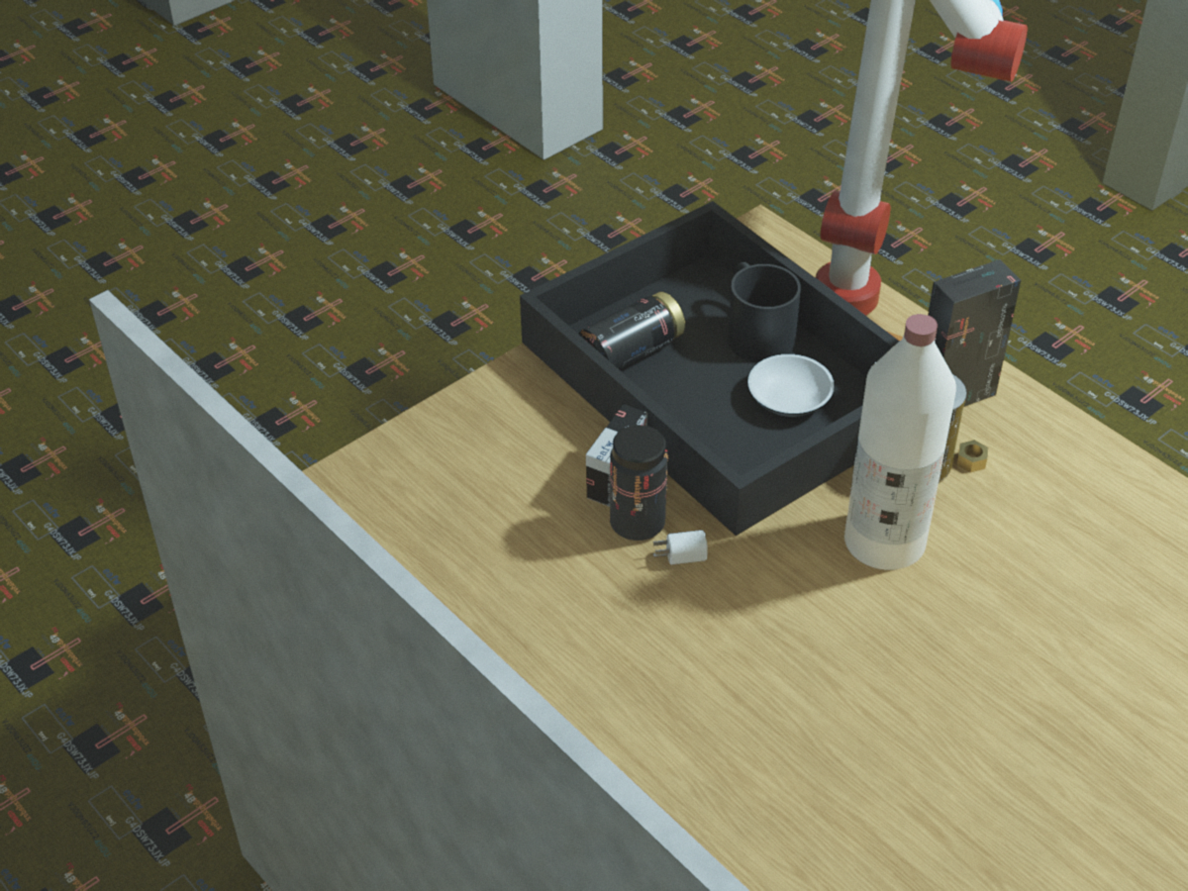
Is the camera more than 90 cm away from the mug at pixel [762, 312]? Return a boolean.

true

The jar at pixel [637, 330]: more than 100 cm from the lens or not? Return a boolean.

true

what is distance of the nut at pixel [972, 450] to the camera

200 cm

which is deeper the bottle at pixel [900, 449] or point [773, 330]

point [773, 330]

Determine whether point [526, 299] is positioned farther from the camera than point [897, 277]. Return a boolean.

false

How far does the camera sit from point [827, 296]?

208 cm

